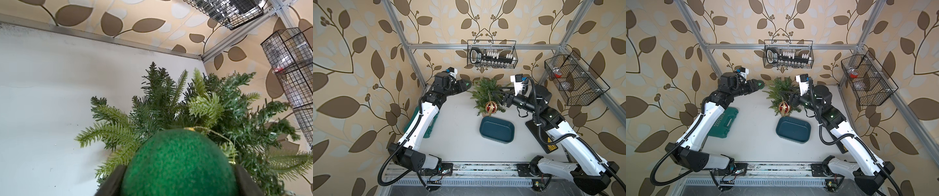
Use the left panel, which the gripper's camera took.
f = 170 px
Query: How far is pixel 69,16 from where the picture was taken (m)? Leave out the unit.
Result: 0.473
Query: Depth ordering question: the green glitter ornament near 179,179 in front of pixel 12,170 relative to the camera?
Result: Yes.
Query: Checking: how far is pixel 12,170 from pixel 257,6 (m)? Leave out the unit.
Result: 0.550
Query: Now find how far the green glitter ornament near 179,179 is from pixel 99,0. (Unit: m) Leave out the unit.
Result: 0.488
Query: Report the depth value at pixel 285,22. (Unit: m) Leave out the unit.
Result: 0.587
Query: Estimate the true distance between pixel 25,39 and pixel 285,22. (Unit: m) Leave out the unit.
Result: 0.840
